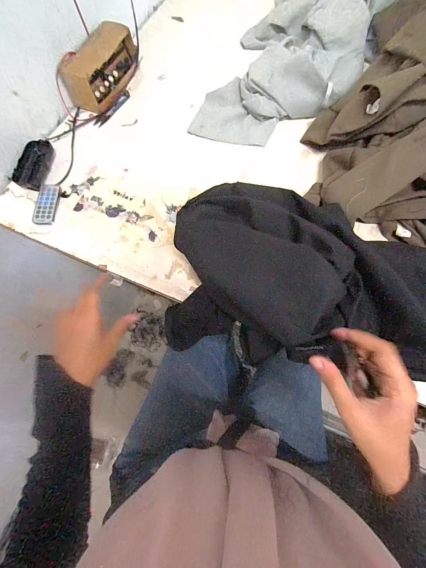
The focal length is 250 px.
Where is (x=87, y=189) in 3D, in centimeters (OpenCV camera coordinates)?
(-24.6, -18.6, 48.4)

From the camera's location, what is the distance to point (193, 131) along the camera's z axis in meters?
0.52

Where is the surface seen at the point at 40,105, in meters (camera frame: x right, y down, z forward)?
(-0.349, -0.362, 0.499)

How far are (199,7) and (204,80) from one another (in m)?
0.29

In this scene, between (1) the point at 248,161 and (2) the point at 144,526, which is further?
(1) the point at 248,161

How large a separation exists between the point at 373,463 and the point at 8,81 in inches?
30.42

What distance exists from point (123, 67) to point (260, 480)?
80.2 cm

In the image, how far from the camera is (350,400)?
0.780 ft

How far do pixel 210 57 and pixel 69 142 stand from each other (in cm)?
38.8

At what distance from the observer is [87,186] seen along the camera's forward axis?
48.7 centimetres

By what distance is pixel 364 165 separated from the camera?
0.39m

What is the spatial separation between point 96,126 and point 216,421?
64.6 cm

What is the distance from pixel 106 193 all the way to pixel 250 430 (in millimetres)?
521

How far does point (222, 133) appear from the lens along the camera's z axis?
510 mm

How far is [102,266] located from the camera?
432mm

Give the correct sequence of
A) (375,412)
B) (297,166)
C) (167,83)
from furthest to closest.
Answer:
(167,83) > (297,166) > (375,412)

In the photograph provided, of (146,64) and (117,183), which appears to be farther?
(146,64)

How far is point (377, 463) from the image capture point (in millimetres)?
234

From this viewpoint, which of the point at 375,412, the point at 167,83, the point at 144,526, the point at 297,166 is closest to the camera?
the point at 144,526

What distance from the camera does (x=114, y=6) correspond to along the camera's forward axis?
1.785ft

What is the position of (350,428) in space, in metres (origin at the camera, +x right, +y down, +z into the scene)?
(0.132, 0.138, 0.236)

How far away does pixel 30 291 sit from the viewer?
642 millimetres

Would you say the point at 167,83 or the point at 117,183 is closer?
the point at 117,183
